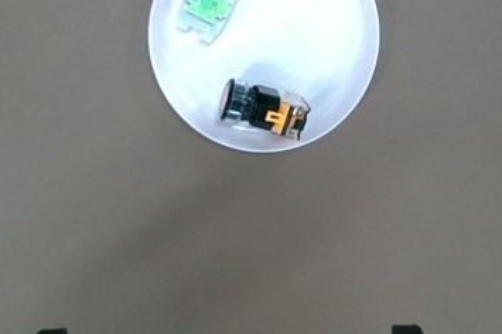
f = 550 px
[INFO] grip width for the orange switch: 32 millimetres.
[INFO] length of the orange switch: 69 millimetres.
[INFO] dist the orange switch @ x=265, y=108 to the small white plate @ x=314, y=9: 92 millimetres.
